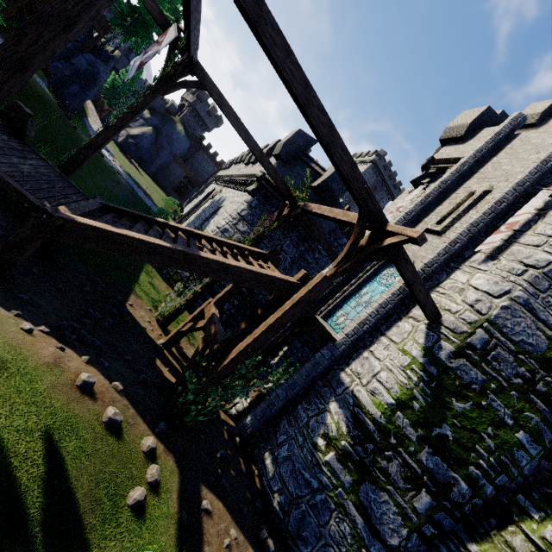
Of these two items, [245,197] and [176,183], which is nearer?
[245,197]

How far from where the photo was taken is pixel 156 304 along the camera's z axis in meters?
13.0

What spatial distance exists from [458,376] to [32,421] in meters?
8.67

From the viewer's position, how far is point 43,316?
228 inches

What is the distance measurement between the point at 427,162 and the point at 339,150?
1027cm

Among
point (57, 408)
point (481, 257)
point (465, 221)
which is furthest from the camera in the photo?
point (465, 221)

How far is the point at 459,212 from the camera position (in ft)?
33.3

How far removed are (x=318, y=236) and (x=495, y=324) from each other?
7.08 m

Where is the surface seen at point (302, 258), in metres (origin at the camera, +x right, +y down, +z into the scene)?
(1.63, -1.09, 17.08)

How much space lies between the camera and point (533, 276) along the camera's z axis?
729 centimetres

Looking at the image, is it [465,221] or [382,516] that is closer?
[382,516]

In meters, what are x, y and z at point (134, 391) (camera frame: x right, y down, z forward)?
(-3.06, 2.50, 5.99)

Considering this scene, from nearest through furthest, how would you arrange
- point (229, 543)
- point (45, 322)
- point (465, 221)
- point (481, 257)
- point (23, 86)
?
point (229, 543) < point (45, 322) < point (481, 257) < point (465, 221) < point (23, 86)

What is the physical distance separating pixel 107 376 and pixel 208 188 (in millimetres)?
40853

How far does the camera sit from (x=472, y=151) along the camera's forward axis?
38.2 feet

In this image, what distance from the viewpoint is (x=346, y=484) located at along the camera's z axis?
708 centimetres

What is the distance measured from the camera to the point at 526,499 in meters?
6.54

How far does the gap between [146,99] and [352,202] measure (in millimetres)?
55814

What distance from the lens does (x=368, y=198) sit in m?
6.00

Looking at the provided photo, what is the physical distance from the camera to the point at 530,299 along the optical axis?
282 inches

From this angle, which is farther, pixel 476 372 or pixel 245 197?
pixel 245 197

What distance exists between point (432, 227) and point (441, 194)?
2.06 meters

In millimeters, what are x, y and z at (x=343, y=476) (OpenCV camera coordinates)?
(1751, 5185, 7137)
